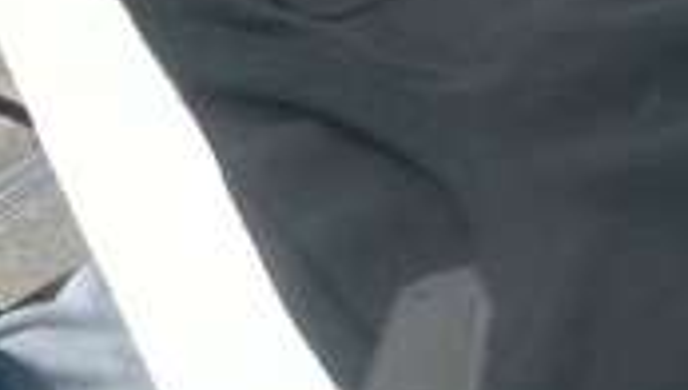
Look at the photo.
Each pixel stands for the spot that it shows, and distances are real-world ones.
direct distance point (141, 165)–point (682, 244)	0.151 m.
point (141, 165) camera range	0.258 m.
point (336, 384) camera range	0.188 m.
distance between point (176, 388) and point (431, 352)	0.130 m.
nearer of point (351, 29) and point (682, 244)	Point (682, 244).
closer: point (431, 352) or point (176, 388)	Point (431, 352).
